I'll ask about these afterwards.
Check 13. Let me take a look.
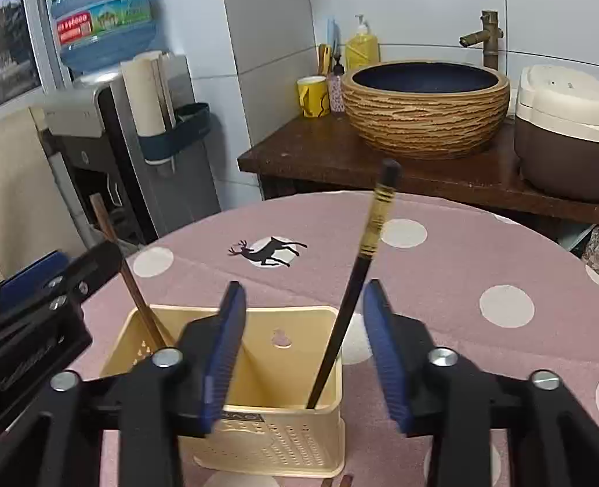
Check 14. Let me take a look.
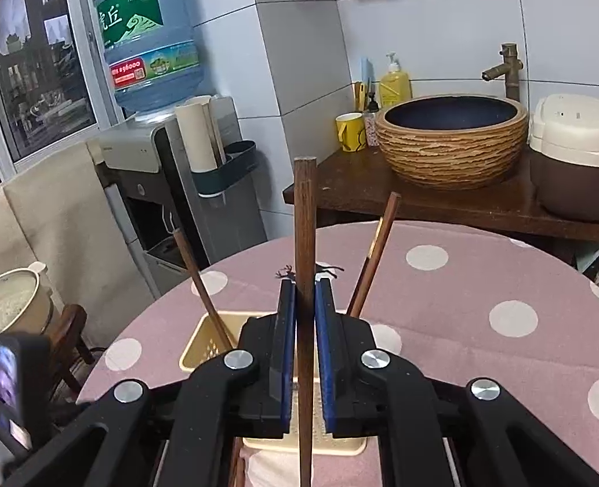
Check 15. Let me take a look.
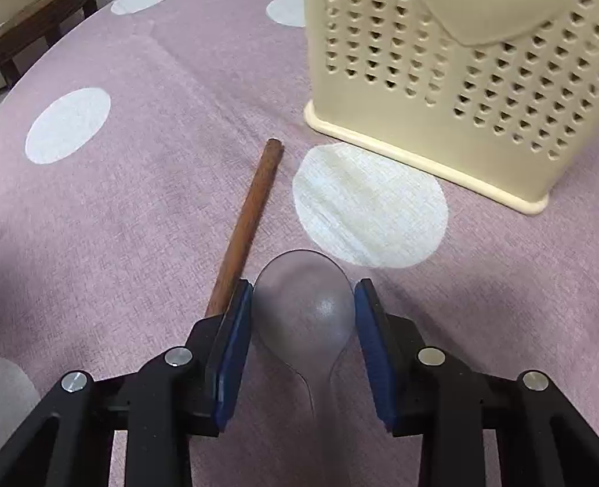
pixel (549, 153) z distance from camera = 0.116 meters
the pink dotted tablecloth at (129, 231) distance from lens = 0.148 meters
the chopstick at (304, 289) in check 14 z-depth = 0.121 meters
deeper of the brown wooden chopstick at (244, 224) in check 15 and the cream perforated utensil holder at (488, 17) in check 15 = the brown wooden chopstick
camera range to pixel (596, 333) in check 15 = 0.115 meters
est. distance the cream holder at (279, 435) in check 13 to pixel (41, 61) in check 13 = 1.080 meters
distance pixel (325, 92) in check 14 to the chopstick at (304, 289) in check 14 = 0.999 meters
